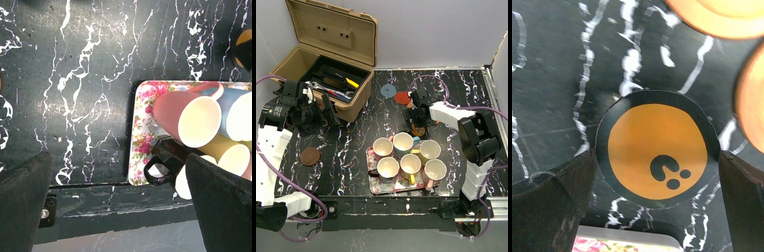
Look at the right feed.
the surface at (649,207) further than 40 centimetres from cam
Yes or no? No.
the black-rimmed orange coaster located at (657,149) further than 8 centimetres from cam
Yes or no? Yes.
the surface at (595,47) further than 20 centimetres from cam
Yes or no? No.
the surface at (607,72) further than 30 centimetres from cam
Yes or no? No.
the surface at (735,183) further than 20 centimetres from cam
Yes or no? No.
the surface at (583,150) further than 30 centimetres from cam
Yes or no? No.
